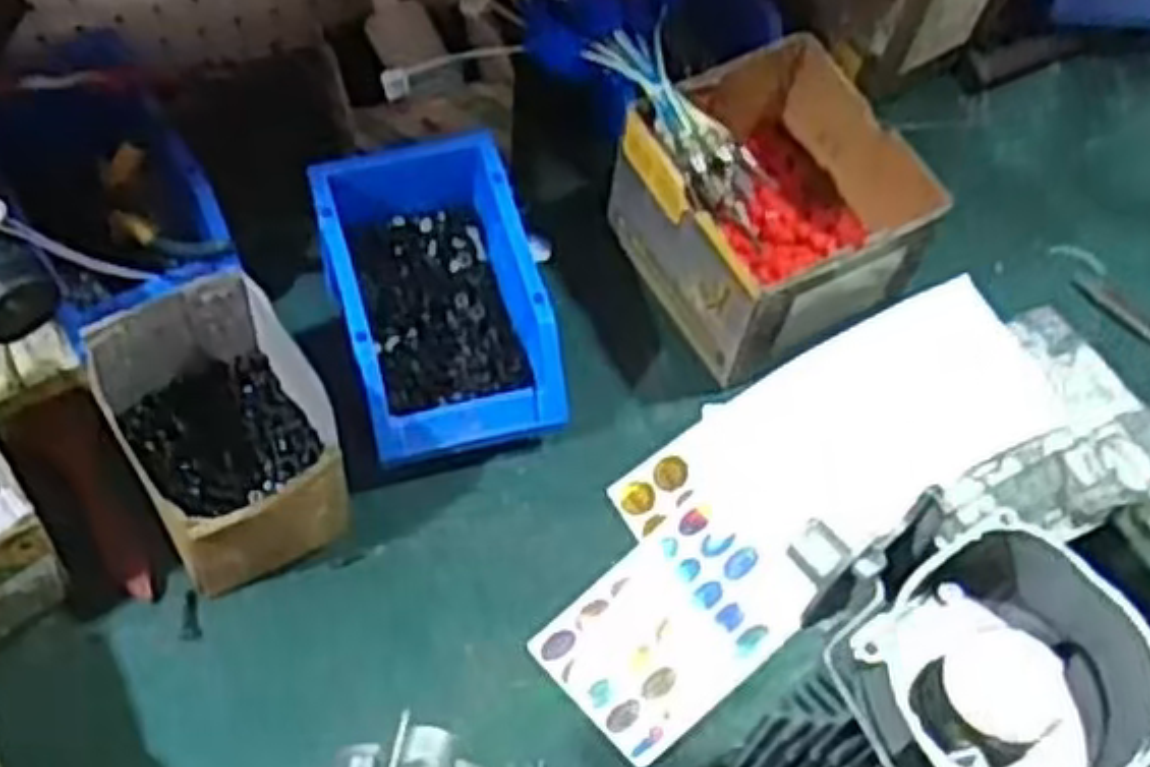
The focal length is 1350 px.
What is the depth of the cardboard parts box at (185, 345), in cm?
76.3
